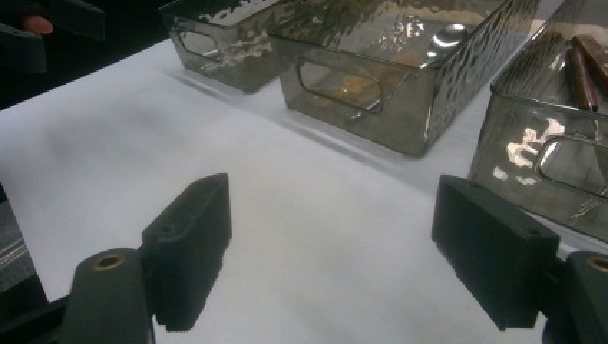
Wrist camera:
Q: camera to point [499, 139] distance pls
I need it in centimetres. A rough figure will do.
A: 18
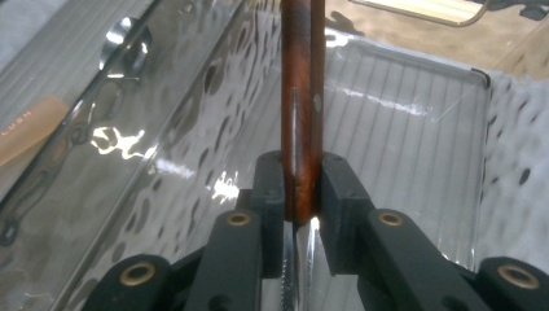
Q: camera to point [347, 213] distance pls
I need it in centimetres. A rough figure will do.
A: 7
